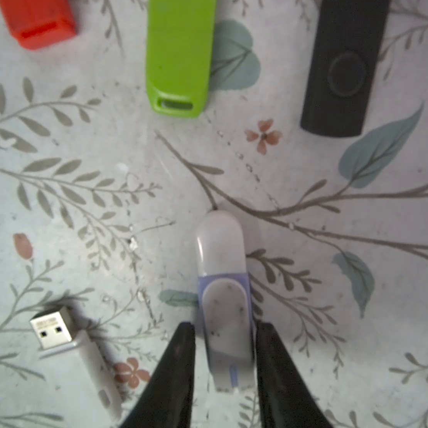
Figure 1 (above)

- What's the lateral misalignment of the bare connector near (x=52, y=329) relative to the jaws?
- My estimate is 64 millimetres to the left.
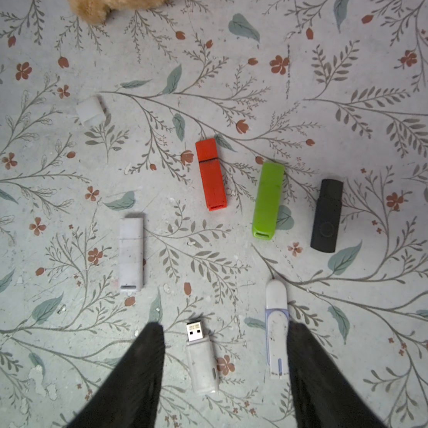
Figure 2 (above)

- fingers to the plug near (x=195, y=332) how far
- It measures 125 millimetres.
